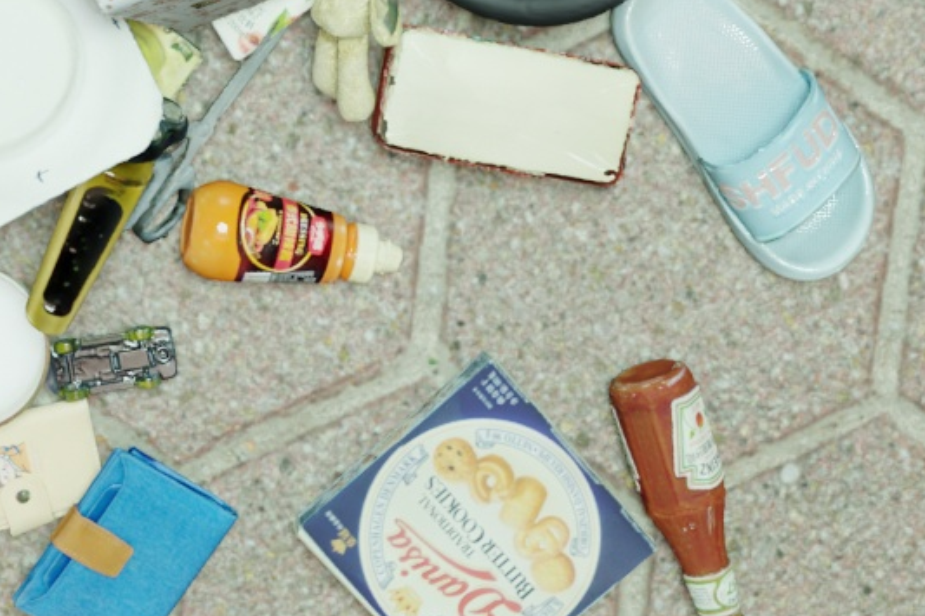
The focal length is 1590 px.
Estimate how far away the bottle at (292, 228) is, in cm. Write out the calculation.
Opposite edges: (184, 215), (398, 269)
Physical size across the view ≈ 14.8 cm
Size in the image = √((398 - 184)² + (269 - 215)²) = 221 px
Distance from the camera = focal length · physical size / size in the image = 1590 · 14.8 / 221 = 106.5 cm
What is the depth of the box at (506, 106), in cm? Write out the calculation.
Opposite edges: (379, 84), (629, 132)
Physical size across the view ≈ 16.9 cm
Size in the image = √((629 - 379)² + (132 - 84)²) = 255 px
Distance from the camera = focal length · physical size / size in the image = 1590 · 16.9 / 255 = 105.4 cm
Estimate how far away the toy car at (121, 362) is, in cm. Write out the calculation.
Opposite edges: (49, 372), (175, 352)
Physical size across the view ≈ 8.7 cm
Size in the image = √((175 - 49)² + (372 - 352)²) = 128 px
Distance from the camera = focal length · physical size / size in the image = 1590 · 8.7 / 128 = 108.1 cm
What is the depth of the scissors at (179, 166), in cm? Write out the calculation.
Opposite edges: (283, 16), (153, 242)
Physical size across the view ≈ 17.0 cm
Size in the image = √((283 - 153)² + (242 - 16)²) = 261 px
Distance from the camera = focal length · physical size / size in the image = 1590 · 17.0 / 261 = 103.6 cm
